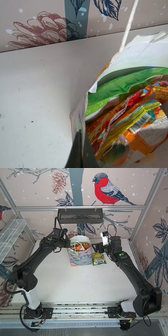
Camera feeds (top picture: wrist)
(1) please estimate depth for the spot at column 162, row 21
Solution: It's roughly 50.0 centimetres from the lens.
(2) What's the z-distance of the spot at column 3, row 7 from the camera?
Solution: Looks like 24.0 centimetres.
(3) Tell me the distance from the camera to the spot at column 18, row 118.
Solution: The spot at column 18, row 118 sits about 29.4 centimetres away.
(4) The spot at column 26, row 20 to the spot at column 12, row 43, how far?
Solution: It's about 11.4 centimetres.
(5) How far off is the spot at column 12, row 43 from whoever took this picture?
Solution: Its depth is about 34.2 centimetres.
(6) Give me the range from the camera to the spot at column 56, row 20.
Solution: Around 32.1 centimetres.
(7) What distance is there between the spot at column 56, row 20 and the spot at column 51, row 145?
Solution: Approximately 38.4 centimetres.
